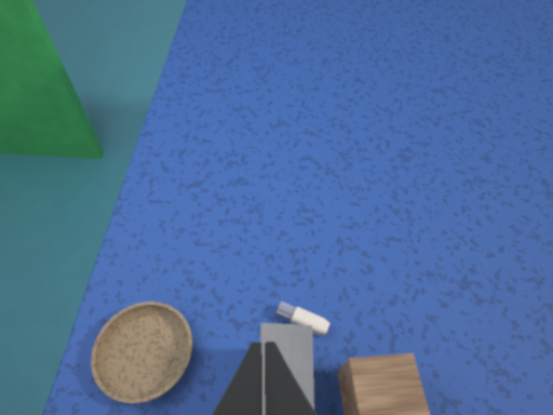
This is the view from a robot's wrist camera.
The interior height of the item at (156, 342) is 1 centimeter.
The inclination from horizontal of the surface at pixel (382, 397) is 0°.
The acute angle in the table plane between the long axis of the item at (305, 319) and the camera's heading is 70°.
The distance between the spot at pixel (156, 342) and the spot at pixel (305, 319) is 13 centimeters.
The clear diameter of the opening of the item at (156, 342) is 7 centimeters.
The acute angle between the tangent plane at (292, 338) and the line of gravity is 90°.
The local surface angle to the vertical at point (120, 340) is 89°.
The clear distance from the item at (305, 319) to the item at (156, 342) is 8 centimeters.
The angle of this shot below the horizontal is 55°.
